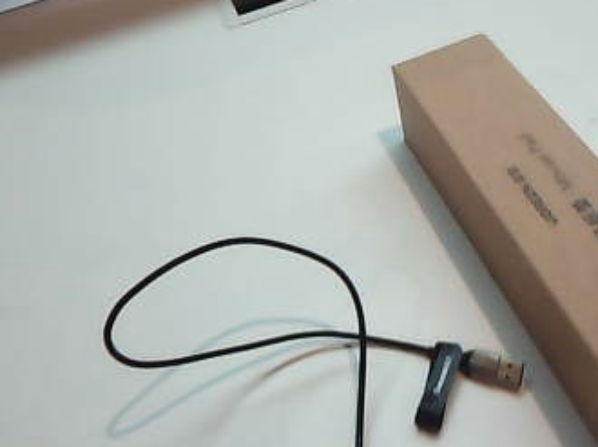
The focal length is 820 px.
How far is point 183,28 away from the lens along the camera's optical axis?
734mm

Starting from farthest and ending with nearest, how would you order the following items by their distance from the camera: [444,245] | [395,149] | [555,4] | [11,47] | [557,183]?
[11,47]
[555,4]
[395,149]
[444,245]
[557,183]

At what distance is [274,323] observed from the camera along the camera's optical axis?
1.591 feet

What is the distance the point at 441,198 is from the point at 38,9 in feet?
1.603

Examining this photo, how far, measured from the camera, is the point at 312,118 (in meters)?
0.607

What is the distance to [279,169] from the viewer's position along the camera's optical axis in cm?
57.6

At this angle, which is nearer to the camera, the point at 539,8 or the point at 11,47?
the point at 539,8

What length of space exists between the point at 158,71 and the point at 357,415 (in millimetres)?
379

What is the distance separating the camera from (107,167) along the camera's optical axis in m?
0.618

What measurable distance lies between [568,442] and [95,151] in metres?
0.402

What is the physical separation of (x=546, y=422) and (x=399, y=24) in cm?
37.1

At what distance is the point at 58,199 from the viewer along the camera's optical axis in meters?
0.602

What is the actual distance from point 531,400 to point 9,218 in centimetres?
38.3

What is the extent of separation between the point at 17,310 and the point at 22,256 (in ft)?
0.158

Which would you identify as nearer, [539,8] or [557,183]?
[557,183]

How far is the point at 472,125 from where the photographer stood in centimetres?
46.6

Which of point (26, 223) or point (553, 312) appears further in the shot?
point (26, 223)

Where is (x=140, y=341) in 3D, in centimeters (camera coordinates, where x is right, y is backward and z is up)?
(-9.3, -49.6, -6.9)

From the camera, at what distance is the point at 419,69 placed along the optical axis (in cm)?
51.3

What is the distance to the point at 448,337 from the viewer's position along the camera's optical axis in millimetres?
452

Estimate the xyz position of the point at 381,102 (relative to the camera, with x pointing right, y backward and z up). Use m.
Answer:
(0.061, -0.602, 0.090)

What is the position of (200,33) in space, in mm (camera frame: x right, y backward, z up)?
(-87, -721, 168)

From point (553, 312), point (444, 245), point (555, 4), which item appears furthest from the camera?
point (555, 4)
